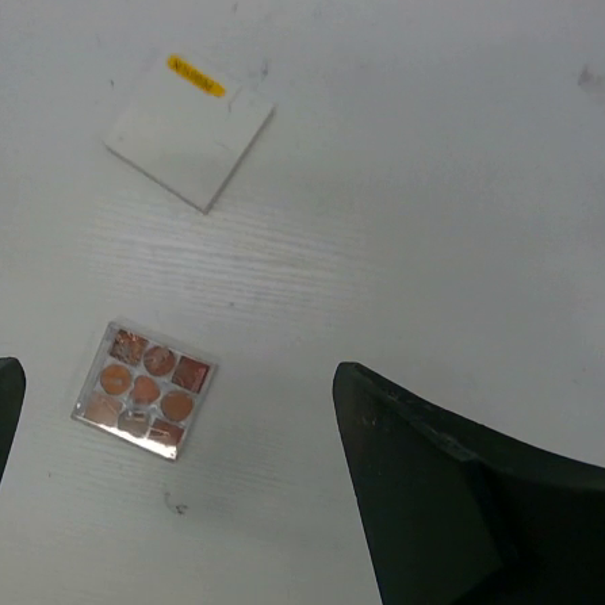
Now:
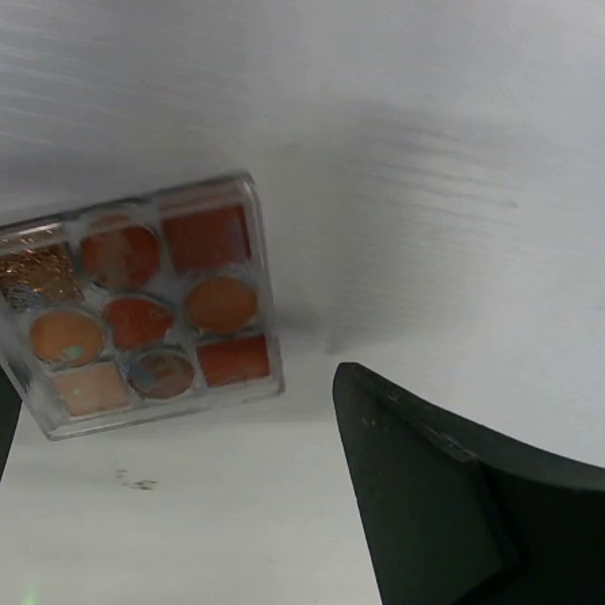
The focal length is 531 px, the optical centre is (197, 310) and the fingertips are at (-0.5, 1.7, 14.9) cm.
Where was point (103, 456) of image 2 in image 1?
[157, 481]
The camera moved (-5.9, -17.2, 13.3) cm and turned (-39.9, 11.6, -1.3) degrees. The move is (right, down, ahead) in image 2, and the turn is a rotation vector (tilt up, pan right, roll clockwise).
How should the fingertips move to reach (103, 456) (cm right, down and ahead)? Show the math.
In image 1: (157, 481)
Lens distortion: small
Without the rotation = (157, 481) rotated by (39.9, -11.6, 1.3) degrees = (39, 90)
Shift in y = 90 - 456 = -366 px
Pixels from centre = 90 - 310 = -220 px
Depth = (focal length * move down - pixels from centre * move ahead) / shift = (531 * (-17.2) - (-220) * 13.3) / (-366) = (-9133.2 - (-2926)) / (-366) = -6207.2 / (-366) = 17.0 cm
Right of the camera = (x - centre x) * depth / focal length = (103 - 197) * 17.0 / 531 = -3.0 cm
Down from the camera = (y - centre y) * depth / focal length = (456 - 310) * 17.0 / 531 = 4.7 cm
Offset = (right, down, depth) - fingertips = (-3.0, 4.7, 17.0) - (-0.5, 1.7, 14.9) = (-2.5, 3.0, 2.1) cm
Between the fingers? no
